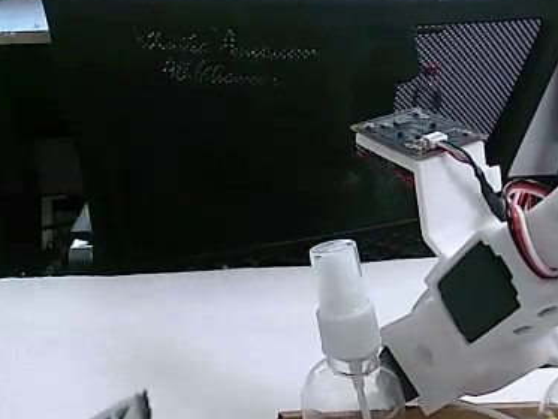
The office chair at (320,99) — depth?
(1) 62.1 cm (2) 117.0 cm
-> 1
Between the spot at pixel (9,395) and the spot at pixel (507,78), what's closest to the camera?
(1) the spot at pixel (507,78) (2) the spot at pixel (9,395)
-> 2
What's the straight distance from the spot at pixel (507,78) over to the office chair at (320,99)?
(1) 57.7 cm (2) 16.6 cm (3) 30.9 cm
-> 2
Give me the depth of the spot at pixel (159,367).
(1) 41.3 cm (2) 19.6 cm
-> 1
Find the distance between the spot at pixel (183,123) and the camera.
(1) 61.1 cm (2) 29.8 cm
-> 1
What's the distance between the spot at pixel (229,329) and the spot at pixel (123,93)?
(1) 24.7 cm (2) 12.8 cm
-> 1
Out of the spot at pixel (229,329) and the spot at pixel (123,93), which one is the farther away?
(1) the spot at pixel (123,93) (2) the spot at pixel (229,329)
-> 1
